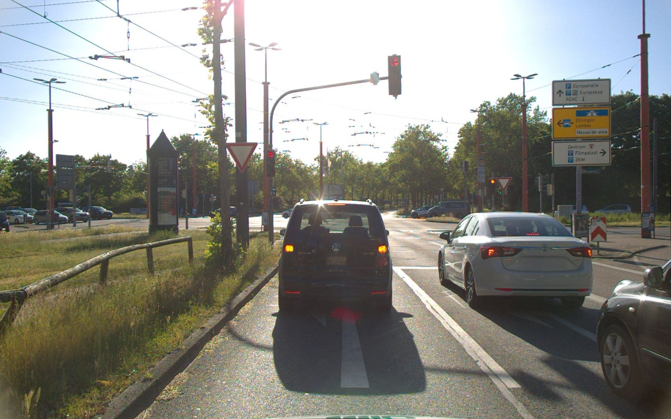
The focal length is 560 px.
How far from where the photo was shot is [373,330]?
7246 mm

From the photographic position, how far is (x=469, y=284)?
31.0 feet

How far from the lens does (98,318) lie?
5511 millimetres

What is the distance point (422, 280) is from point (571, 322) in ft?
14.9

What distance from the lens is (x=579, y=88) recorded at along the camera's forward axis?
22296mm

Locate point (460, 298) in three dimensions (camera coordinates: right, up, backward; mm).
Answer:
(2073, -1526, -9777)

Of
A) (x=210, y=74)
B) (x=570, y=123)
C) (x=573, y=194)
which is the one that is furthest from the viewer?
(x=573, y=194)

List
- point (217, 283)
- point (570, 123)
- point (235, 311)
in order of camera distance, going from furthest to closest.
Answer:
point (570, 123)
point (217, 283)
point (235, 311)

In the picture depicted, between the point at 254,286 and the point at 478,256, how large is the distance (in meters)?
3.99

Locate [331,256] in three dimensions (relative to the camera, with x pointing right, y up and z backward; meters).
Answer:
(-0.13, -0.69, -8.05)

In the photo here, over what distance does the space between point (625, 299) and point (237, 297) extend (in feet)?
19.0

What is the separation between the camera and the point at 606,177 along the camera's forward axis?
66694mm

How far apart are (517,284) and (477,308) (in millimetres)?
904

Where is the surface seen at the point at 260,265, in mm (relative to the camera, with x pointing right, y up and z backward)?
(-1861, -1309, -12986)

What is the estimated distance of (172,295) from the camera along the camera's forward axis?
8.04 metres

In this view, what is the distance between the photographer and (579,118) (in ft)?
73.2

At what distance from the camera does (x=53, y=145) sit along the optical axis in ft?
165

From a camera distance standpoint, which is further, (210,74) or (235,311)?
(210,74)

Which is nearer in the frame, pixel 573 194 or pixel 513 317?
pixel 513 317

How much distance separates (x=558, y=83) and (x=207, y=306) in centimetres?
1895

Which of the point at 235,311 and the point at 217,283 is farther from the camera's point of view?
the point at 217,283

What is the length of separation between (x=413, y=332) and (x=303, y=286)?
1.75 m

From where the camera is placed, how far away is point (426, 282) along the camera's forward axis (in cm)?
1172
